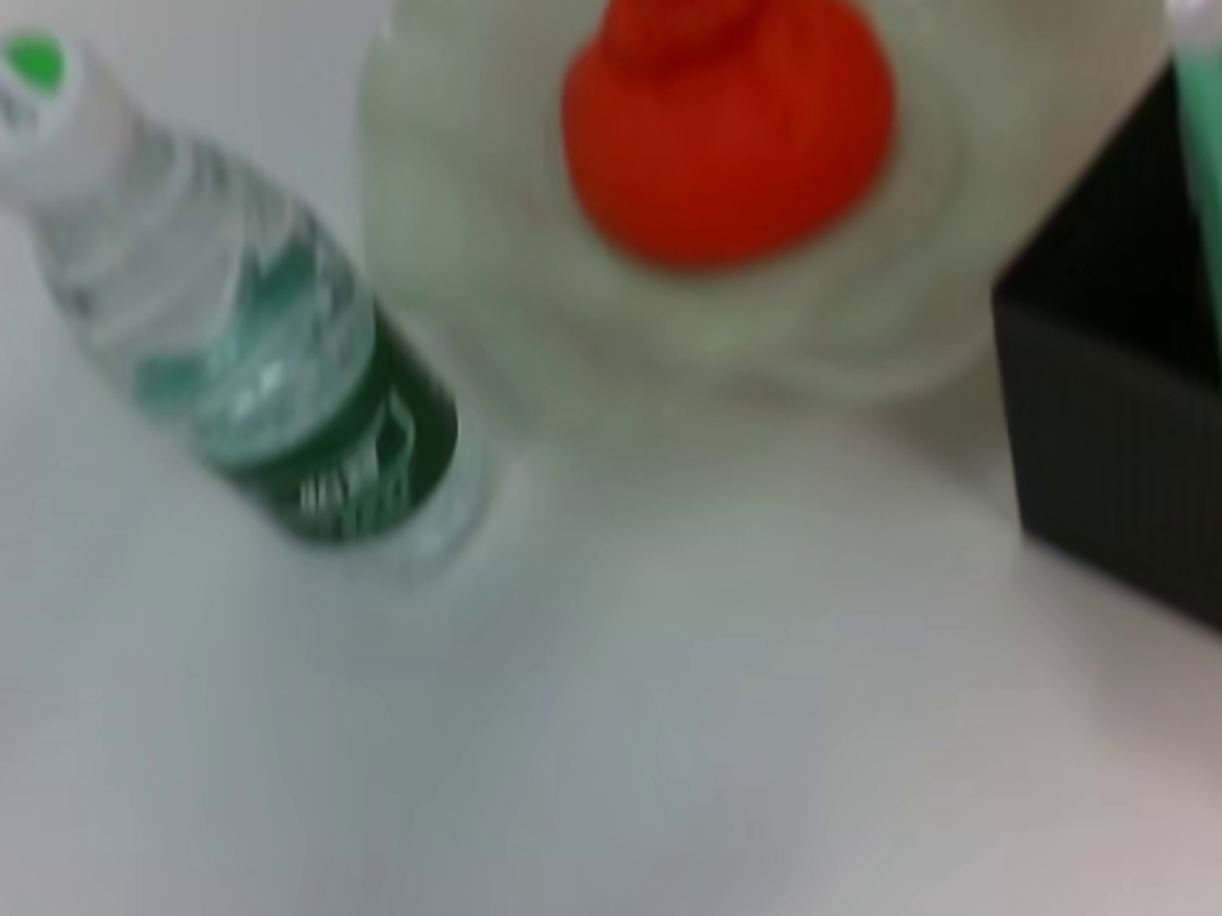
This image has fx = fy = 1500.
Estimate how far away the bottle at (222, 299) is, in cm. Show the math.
Real size ≈ 5.5 cm
Opposite edges: (127, 395), (310, 212)
Apparent size = √((310 - 127)² + (395 - 212)²) = 259 px
Distance = focal length · real size / apparent size = 1500 · 5.5 / 259 = 31.9 cm
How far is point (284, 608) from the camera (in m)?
0.414
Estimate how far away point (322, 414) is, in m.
0.335
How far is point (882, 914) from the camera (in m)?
0.325
